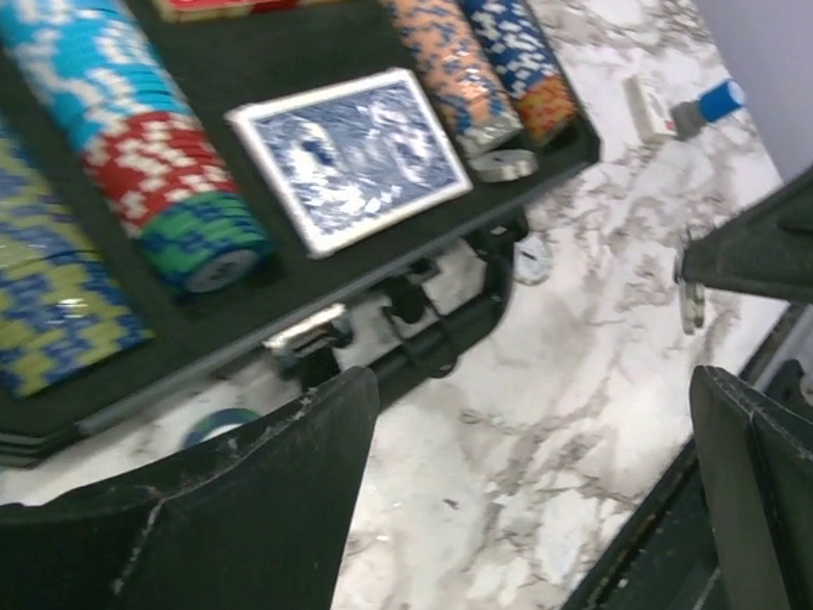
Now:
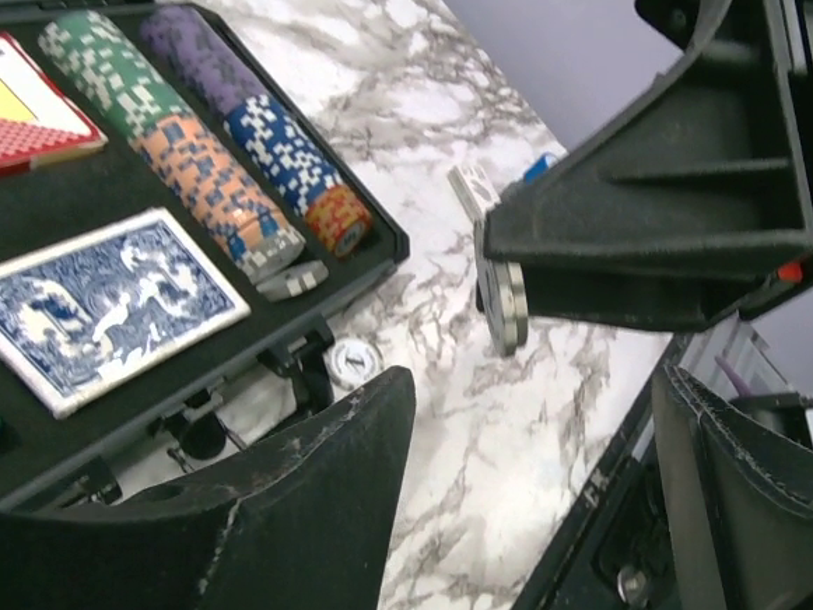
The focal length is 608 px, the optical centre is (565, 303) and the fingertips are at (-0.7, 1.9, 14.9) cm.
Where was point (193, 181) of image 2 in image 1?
[434, 45]
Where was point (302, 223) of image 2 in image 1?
[516, 107]
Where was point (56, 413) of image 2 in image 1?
[313, 254]
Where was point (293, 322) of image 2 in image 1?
[500, 207]
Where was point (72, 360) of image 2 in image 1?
[329, 205]
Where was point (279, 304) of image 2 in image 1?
[491, 186]
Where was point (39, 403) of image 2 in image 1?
[300, 241]
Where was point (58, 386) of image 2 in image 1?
[317, 228]
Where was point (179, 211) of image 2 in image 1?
[415, 75]
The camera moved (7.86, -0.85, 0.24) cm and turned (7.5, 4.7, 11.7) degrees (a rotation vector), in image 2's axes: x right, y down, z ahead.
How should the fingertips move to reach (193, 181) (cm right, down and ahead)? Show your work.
Same point in image 1: (434, 45)
Lens distortion: small
With the camera's turn undone = (434, 45) rotated by (-7.5, -4.7, -11.7) degrees = (347, 165)
Parallax in x = 347 - 193 = 154 px
Pixels from centre = 347 - 565 = -218 px
Depth = (focal length * move right - pixels from centre * move ahead) / parallax = (608 * 7.86 - (-218) * 0.24) / 154 = (4778.88 - (-52.32)) / 154 = 4831.2 / 154 = 31.4 cm
Right of the camera ~ -19.4 cm
Down from the camera ~ -6.4 cm
From the fingertips = (right, down, depth) - fingertips = (-19.4, -6.4, 31.4) - (-0.7, 1.9, 14.9) = (-18.7, -8.3, 16.5) cm
Between the fingers? no
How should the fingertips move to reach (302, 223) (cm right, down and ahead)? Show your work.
Same point in image 1: (516, 107)
Lens distortion: small
With the camera's turn undone = (516, 107) rotated by (-7.5, -4.7, -11.7) degrees = (438, 208)
Parallax in x = 438 - 302 = 136 px
Pixels from centre = 438 - 565 = -127 px
Depth = (focal length * move right - pixels from centre * move ahead) / parallax = (608 * 7.86 - (-127) * 0.24) / 136 = (4778.88 - (-30.48)) / 136 = 4809.36 / 136 = 35.4 cm
Right of the camera = (x - centre x) * depth / focal length = (302 - 565) * 35.4 / 608 = -15.3 cm
Down from the camera = (y - centre y) * depth / focal length = (223 - 303) * 35.4 / 608 = -4.7 cm
From the fingertips = (right, down, depth) - fingertips = (-15.3, -4.7, 35.4) - (-0.7, 1.9, 14.9) = (-14.6, -6.6, 20.5) cm
Between the fingers? no
